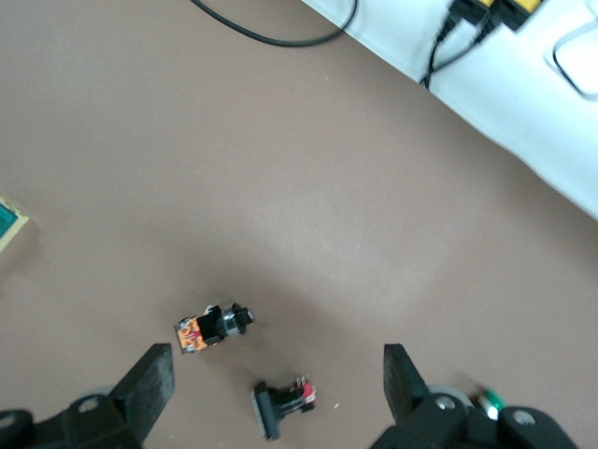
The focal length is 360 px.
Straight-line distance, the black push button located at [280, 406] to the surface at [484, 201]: 12.7 inches.
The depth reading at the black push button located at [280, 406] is 14.8 inches.
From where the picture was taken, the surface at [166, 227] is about 16.2 inches away.
